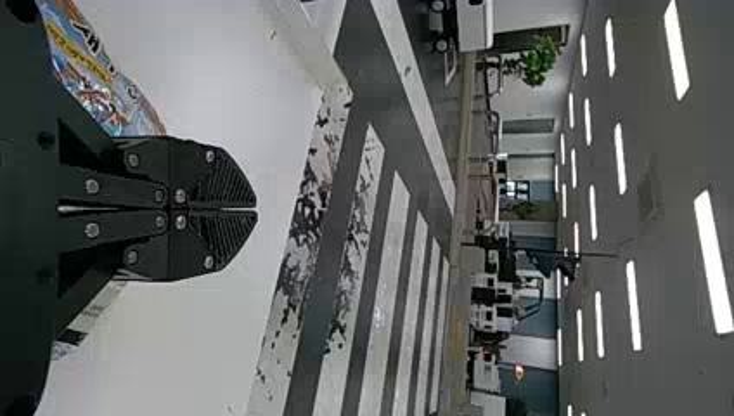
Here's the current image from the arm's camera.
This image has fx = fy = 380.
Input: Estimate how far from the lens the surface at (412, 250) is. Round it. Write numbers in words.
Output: four hundred six centimetres
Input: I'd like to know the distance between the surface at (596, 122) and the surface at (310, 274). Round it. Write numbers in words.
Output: seven hundred fifty centimetres
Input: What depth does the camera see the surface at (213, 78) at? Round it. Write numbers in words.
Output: forty centimetres
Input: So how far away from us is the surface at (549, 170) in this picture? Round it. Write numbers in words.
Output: one thousand one hundred five centimetres
